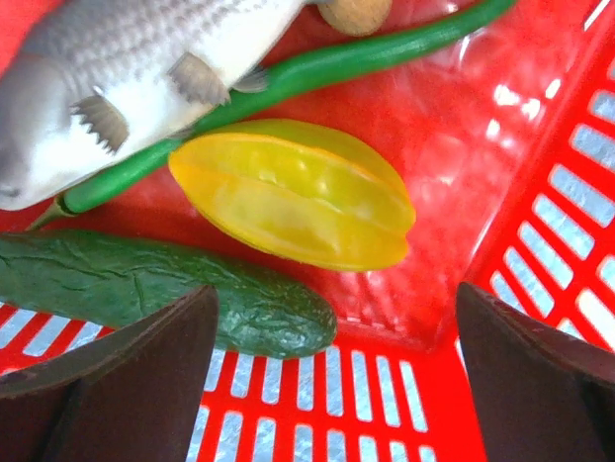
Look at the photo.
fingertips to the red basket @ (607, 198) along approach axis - 3 centimeters
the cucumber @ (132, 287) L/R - left
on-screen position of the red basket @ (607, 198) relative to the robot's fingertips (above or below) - above
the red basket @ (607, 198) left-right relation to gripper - right
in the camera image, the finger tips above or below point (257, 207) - below
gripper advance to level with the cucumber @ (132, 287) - 2 centimeters
